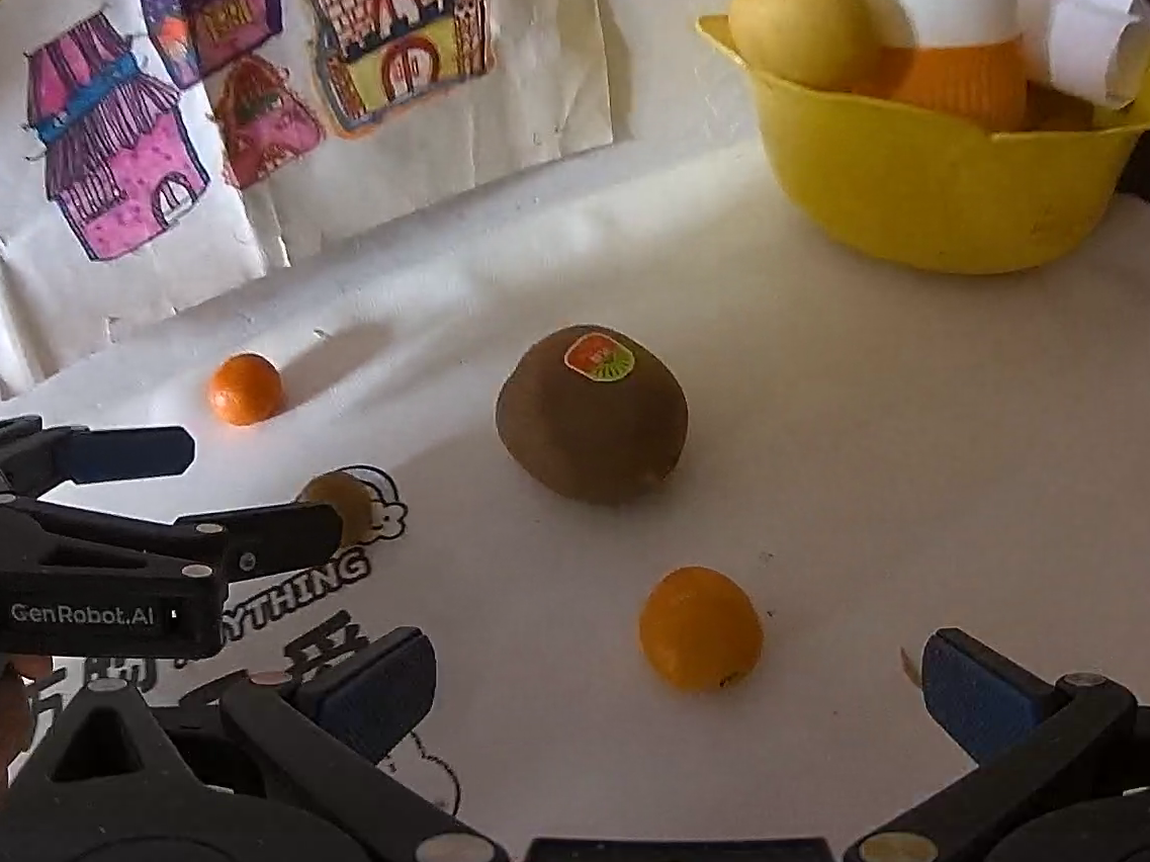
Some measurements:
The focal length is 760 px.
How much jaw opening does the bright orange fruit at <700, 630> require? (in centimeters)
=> 3.2 cm.
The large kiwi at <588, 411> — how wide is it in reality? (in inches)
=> 2.4 in.
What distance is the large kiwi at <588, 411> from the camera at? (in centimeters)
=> 22.9 cm.
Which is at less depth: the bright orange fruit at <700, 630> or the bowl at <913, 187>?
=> The bright orange fruit.
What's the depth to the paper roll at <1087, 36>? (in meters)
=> 0.254 m.
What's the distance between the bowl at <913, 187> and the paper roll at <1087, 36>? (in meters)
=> 0.117 m.
